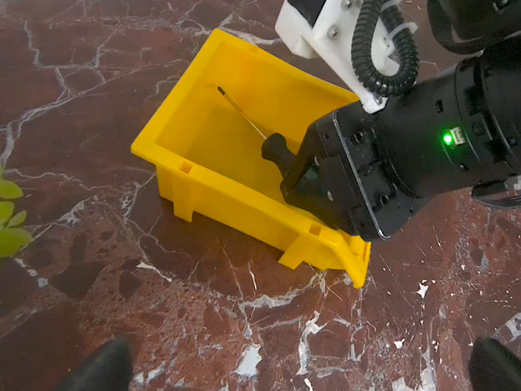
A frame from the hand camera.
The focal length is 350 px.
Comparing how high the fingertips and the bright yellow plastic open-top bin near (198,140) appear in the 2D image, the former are lower.
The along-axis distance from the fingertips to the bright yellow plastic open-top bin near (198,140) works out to 22.4 centimetres.
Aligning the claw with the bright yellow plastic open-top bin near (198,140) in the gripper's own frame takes 8.9 centimetres left and 4.0 centimetres down.
